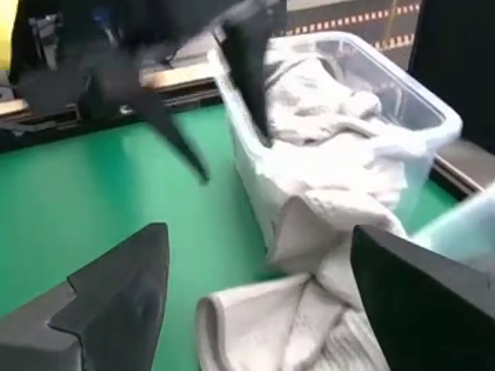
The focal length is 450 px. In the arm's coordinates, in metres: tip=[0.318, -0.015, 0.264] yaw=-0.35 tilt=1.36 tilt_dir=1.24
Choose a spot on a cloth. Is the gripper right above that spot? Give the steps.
Cloth: at (293, 359)
Where the gripper would land: below the picture
Error right in the picture ≈ 0.023 m
Error up in the picture ≈ 0.122 m
Picture right, in the arm's axes = (cos(yaw), sin(yaw)) = (cos(-0.35), sin(-0.35)) = (0.939, -0.343)
Picture up, in the arm's axes = (-sin(yaw), cos(yaw)) = (0.343, 0.939)
Move = error right · picture right + error up · picture up = 0.023 · (0.939, -0.343) + 0.122 · (0.343, 0.939) = (0.063, 0.107) m
Target = tip + move = (0.318, -0.015) + (0.063, 0.107) = (0.381, 0.092) m
Distance to move = √(0.063² + 0.107²) = 0.124 m
Lined up (within 0.02 m)? 0.124 ≥ 0.02, so no
